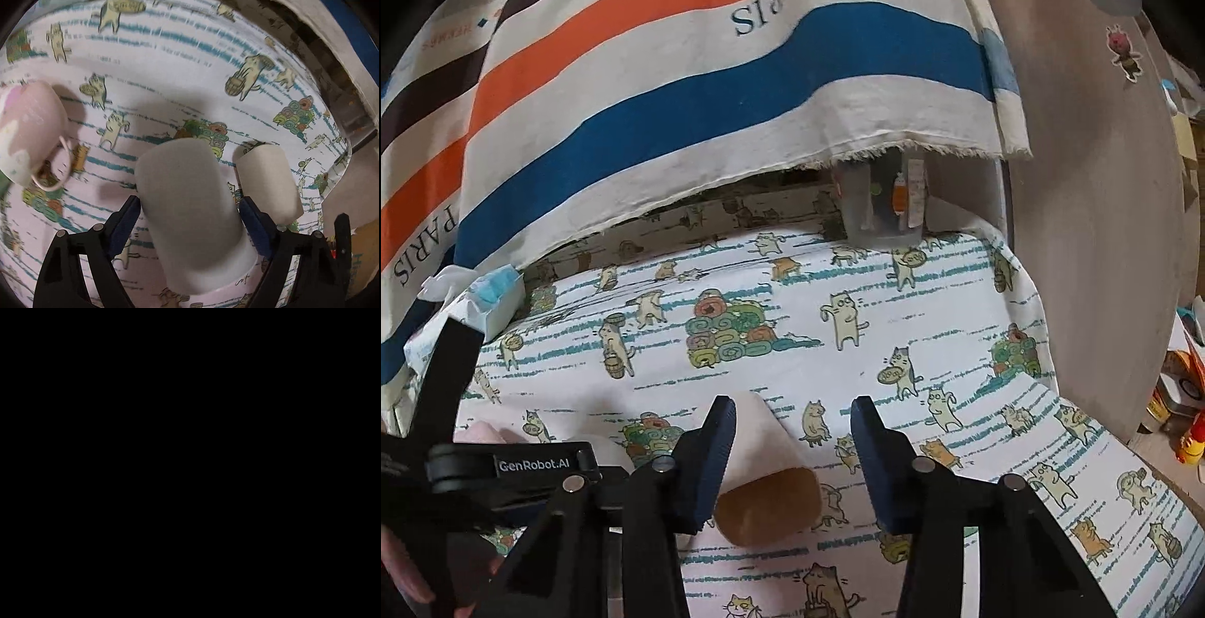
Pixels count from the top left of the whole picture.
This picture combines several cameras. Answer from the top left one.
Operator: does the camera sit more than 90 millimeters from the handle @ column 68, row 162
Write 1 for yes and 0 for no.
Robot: 1
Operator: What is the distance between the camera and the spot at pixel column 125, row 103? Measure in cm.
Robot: around 14.9 centimeters
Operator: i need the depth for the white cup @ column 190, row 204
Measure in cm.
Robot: around 9.5 centimeters
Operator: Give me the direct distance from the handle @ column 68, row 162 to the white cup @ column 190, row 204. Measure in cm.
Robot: around 13.5 centimeters
